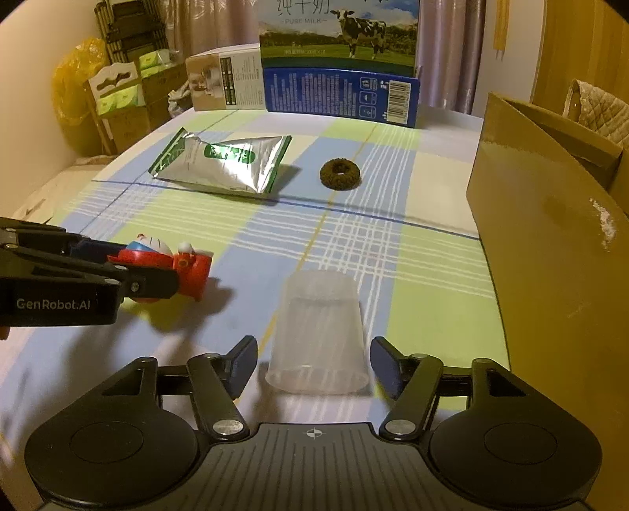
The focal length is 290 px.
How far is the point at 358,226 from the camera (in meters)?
0.269

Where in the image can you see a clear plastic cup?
(316, 334)

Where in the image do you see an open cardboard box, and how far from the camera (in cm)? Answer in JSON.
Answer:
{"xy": [550, 251], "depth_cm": 12.7}

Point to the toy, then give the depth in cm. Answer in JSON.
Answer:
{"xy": [194, 274], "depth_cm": 18.4}

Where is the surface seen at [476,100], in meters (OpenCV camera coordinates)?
(0.747, -0.790, 1.031)

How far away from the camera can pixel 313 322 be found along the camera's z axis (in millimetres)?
144

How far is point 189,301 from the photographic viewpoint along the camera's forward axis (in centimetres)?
21.3

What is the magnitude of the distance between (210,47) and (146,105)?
30.54 inches

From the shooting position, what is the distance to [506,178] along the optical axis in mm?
191

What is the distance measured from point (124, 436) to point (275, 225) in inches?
9.45

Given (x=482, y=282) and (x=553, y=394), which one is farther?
(x=482, y=282)

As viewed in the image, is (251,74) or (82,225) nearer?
(82,225)

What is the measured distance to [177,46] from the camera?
1328 mm

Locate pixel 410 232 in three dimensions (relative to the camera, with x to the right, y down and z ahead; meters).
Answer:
(0.090, -0.037, 0.262)

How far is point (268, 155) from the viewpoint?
11.57 inches

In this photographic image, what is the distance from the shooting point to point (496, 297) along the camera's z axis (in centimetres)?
20.7

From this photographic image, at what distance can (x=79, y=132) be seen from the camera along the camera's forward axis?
107.5 centimetres

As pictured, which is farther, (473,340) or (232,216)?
(232,216)

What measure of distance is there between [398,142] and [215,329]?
14.40 inches

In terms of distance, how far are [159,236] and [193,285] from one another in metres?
0.123
